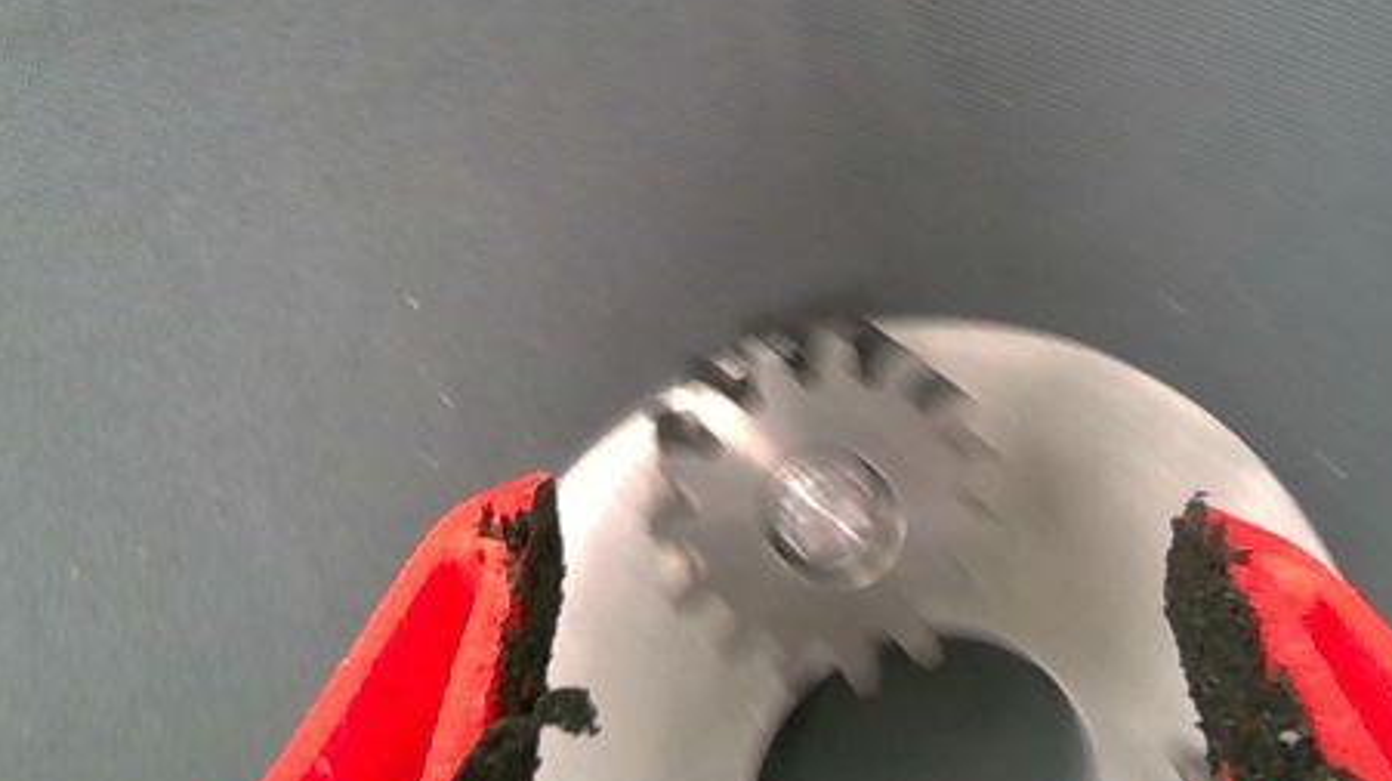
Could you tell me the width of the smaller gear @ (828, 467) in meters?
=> 0.047 m
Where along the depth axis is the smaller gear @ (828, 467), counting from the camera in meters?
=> 0.160 m
